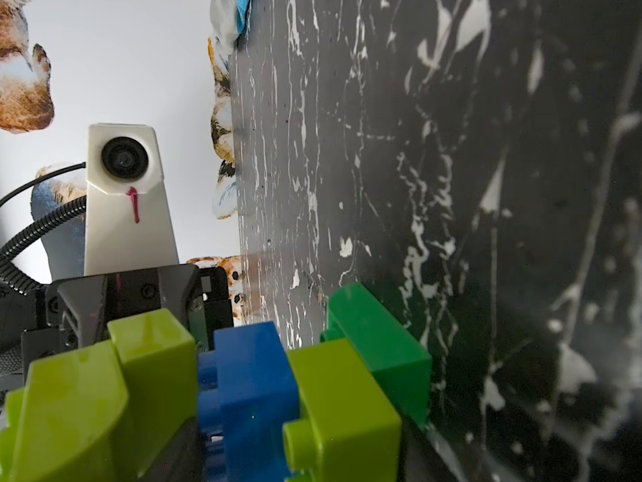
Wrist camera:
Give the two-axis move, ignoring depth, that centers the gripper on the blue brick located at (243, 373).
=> 1.5 cm to the left; 2.0 cm up
